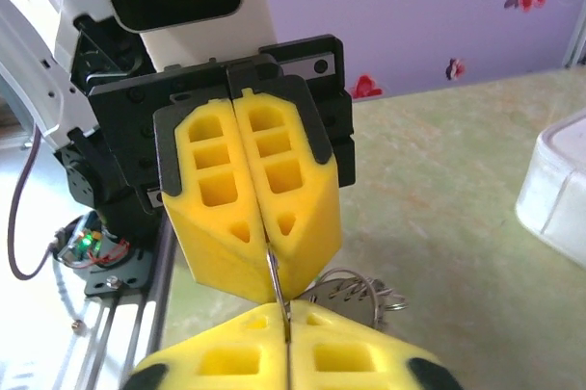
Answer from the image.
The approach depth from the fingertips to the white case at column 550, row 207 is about 23.7 cm.
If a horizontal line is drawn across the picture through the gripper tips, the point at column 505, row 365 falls below it.
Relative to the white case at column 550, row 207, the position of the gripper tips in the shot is lower.
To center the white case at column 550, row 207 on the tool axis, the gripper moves 25.4 cm to the right and 10.4 cm down.
